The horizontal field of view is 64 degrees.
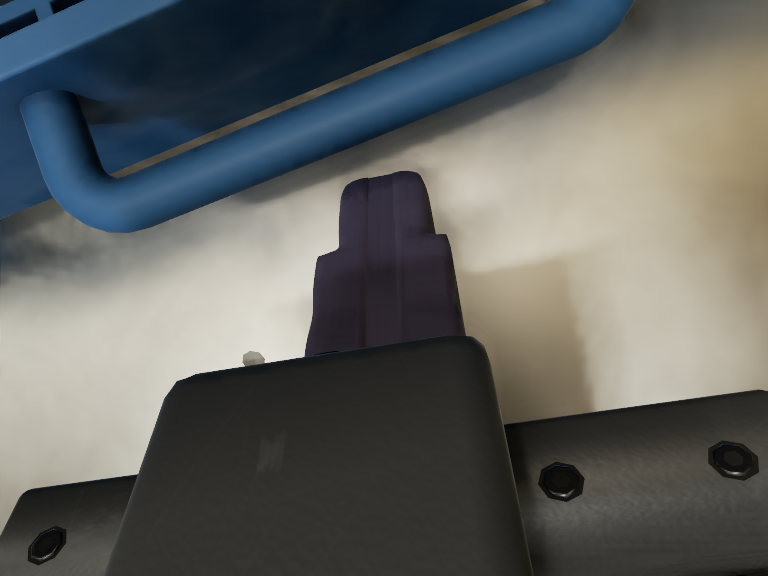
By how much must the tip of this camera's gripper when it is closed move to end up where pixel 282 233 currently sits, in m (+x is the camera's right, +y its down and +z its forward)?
(-0.037, -0.002, 0.054)

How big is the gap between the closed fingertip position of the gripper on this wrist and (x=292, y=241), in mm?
63

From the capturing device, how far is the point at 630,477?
6.5cm

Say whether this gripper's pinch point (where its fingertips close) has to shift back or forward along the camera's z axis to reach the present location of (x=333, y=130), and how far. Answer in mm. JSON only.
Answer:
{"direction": "back", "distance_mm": 35}

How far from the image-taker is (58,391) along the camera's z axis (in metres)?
0.221

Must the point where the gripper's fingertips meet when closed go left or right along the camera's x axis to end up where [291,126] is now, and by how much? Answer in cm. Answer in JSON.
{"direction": "left", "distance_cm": 2.0}

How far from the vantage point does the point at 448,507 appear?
1.70 inches

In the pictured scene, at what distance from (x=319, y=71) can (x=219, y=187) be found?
0.195ft

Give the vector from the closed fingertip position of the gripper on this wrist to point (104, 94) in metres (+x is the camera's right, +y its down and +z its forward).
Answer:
(-0.066, -0.027, -0.017)

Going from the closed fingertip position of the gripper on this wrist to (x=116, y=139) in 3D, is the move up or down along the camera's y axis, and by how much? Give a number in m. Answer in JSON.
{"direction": "up", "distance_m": 0.023}

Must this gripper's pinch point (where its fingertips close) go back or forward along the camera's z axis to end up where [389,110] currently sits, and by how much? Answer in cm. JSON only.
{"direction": "back", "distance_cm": 3.6}

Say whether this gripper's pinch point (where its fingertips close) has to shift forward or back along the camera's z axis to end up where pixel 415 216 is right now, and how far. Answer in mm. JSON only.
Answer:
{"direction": "back", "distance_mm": 26}

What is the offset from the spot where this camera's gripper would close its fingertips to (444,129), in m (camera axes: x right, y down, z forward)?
(0.018, -0.036, 0.048)

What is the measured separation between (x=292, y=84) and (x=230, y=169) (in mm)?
57

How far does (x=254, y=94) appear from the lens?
0.552 ft

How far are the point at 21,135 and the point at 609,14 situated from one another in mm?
132

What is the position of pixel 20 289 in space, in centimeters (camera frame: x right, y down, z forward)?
(-13.3, 0.1, 22.4)

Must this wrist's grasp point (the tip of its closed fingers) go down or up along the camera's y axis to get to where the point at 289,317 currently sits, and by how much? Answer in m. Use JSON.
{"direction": "down", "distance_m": 0.027}

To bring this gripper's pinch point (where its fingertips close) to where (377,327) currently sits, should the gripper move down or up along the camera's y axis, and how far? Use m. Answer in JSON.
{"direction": "down", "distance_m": 0.024}

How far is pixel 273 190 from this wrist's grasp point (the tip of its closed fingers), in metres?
0.070
